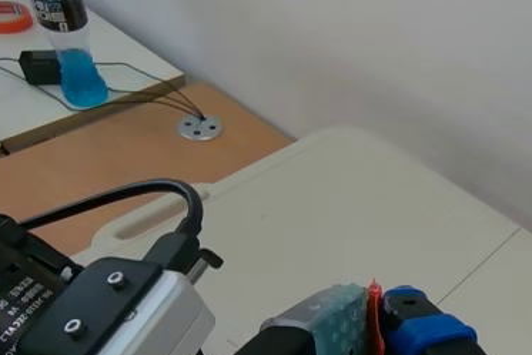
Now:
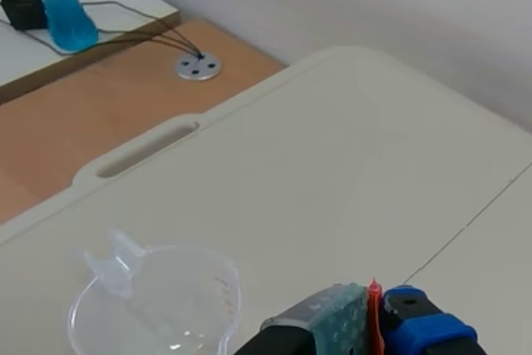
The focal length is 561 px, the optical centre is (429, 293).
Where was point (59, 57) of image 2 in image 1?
[69, 112]
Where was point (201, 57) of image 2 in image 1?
[203, 119]
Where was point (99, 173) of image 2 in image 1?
[116, 234]
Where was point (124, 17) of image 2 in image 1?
[133, 78]
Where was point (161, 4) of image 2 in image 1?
[168, 67]
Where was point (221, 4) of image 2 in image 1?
[225, 73]
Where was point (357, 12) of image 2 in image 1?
[352, 92]
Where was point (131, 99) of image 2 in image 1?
[135, 154]
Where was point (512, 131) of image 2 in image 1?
[487, 213]
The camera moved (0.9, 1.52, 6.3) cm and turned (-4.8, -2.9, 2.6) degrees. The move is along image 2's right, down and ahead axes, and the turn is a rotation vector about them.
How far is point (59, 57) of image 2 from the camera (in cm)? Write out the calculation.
Match in image 1: (69, 112)
Lens distortion: too large to triangulate
Depth ≈ 87.2 cm
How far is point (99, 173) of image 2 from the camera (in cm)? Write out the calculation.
Match in image 1: (116, 234)
Lens distortion: too large to triangulate
Depth ≈ 48.4 cm
